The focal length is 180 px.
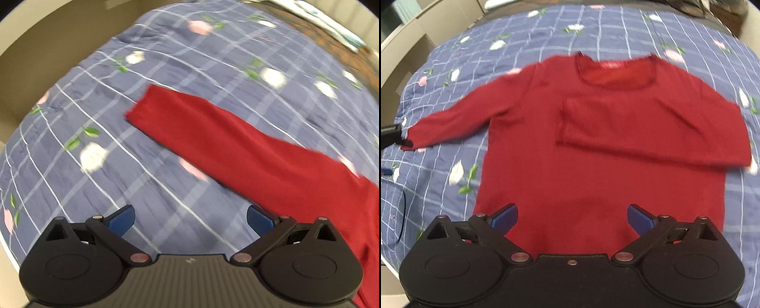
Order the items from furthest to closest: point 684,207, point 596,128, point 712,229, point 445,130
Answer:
point 445,130, point 596,128, point 684,207, point 712,229

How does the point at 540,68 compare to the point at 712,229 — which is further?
the point at 540,68

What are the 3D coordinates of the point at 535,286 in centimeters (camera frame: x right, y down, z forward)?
(-1.1, 3.6, 4.2)

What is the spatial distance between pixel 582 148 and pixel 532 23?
0.491 m

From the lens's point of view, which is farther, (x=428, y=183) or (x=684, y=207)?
(x=428, y=183)

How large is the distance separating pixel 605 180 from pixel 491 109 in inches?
9.89

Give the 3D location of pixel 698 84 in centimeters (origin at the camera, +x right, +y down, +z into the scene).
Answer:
(25.2, -15.9, 26.4)

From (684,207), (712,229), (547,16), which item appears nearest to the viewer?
(712,229)

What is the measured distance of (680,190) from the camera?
0.209 meters

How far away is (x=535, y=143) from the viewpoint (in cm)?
26.9

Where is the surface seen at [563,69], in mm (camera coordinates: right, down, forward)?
(-20, -190, 325)

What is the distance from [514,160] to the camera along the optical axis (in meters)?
0.265

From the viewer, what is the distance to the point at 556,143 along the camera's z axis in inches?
10.38

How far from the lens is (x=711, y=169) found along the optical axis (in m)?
0.210

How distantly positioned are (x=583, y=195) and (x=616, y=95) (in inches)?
7.10

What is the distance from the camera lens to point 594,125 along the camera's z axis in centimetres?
26.5

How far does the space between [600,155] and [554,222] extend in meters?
0.111

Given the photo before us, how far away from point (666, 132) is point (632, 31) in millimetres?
320

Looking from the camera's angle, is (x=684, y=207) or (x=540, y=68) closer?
(x=684, y=207)

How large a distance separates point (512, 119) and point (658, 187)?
0.259 metres

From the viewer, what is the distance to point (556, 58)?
13.34 inches

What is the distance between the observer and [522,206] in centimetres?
23.5

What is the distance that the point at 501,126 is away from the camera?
0.292 metres
